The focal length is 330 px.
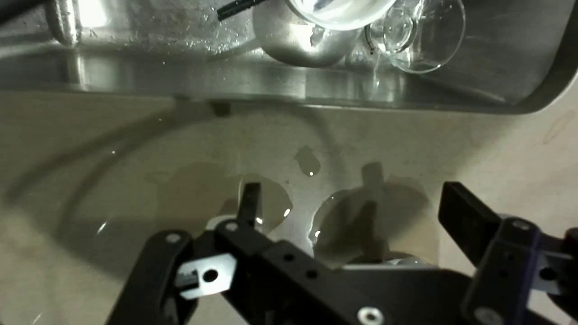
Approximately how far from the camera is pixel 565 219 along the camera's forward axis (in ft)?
0.834

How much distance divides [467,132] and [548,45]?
86mm

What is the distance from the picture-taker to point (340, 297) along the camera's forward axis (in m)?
0.074

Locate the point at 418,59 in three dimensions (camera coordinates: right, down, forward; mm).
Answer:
(132, -108, 345)

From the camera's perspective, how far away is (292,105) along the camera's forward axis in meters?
0.195

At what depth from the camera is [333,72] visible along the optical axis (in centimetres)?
35.7

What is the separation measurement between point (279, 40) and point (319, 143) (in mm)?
188

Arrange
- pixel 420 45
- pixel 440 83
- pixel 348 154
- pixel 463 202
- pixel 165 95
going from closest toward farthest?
pixel 463 202 → pixel 165 95 → pixel 348 154 → pixel 440 83 → pixel 420 45

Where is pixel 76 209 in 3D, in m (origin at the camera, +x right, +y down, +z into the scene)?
(-0.131, 0.028, 0.203)

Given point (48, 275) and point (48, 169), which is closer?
point (48, 169)

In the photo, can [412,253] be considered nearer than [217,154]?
No

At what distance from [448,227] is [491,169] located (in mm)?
103

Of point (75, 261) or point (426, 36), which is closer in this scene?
point (75, 261)

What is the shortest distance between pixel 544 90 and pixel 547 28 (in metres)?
0.043

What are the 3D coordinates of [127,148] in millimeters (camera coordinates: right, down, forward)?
(-95, -8, 192)

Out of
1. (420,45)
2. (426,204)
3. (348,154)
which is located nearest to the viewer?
(348,154)

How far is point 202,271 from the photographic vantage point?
11.3 centimetres

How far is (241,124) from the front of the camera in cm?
19.6

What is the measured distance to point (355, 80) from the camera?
346 millimetres

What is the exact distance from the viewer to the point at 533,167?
0.761ft

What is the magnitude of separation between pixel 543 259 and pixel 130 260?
22.3 cm

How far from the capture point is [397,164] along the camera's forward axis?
218mm

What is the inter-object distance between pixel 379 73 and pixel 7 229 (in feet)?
1.125
